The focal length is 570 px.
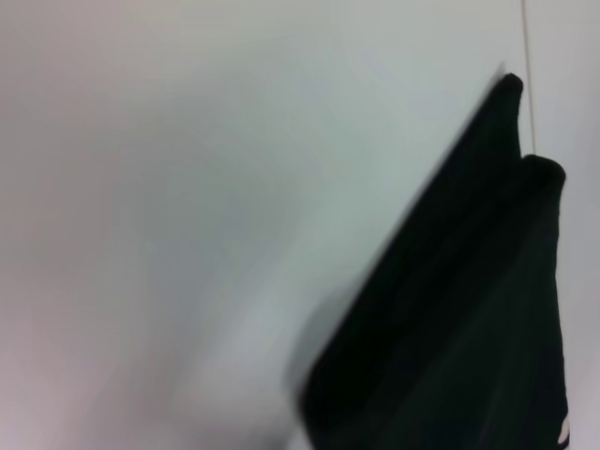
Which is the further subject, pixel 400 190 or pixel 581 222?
pixel 581 222

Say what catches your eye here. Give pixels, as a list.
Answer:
- black shirt (459, 320)

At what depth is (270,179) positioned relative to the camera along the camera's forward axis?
0.17 meters

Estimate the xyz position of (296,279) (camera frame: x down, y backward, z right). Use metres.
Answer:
(0.017, -0.183, 0.001)

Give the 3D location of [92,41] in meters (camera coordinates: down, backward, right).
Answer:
(-0.038, -0.117, -0.041)

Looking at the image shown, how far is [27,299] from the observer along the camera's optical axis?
0.11 metres

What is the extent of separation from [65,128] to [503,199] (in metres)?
0.24

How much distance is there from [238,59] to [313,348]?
9.9 cm

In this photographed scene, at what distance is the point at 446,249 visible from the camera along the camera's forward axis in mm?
264

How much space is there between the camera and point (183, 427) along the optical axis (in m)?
0.15

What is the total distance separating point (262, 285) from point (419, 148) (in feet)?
0.36

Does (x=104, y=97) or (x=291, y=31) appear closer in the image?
(x=104, y=97)

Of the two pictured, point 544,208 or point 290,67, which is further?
point 544,208

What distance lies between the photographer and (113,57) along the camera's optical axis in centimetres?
12.1

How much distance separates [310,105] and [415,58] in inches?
3.04

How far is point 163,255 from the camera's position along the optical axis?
13.8cm

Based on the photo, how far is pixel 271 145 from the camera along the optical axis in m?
0.17

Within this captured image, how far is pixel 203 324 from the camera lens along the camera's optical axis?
0.497 ft
